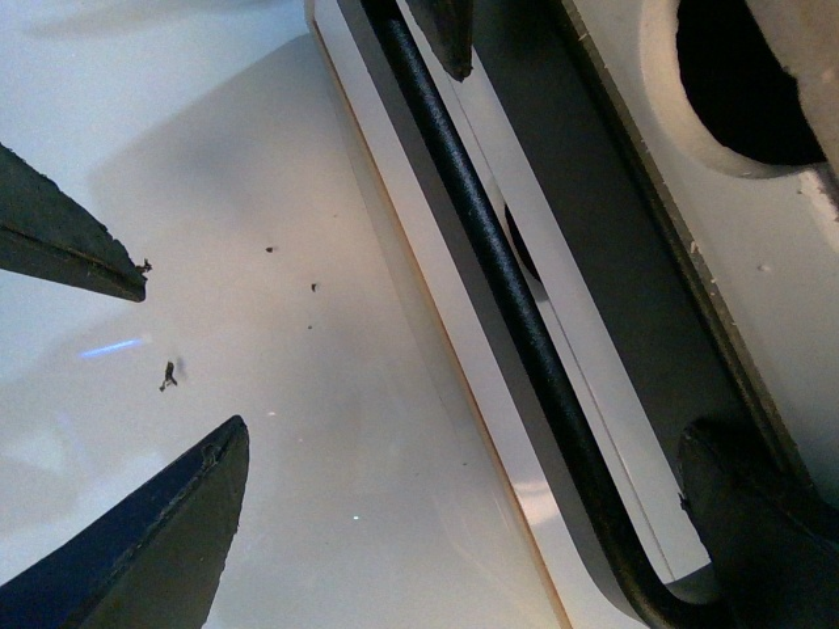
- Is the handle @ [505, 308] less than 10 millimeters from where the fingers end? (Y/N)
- N.
